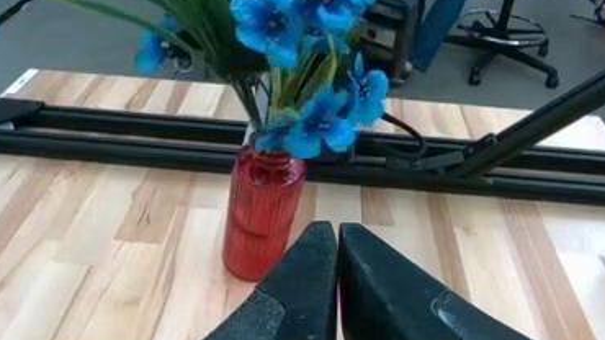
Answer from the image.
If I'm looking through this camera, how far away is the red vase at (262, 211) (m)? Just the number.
0.395
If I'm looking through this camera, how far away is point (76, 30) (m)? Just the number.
2.745
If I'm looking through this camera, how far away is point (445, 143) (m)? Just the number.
0.579
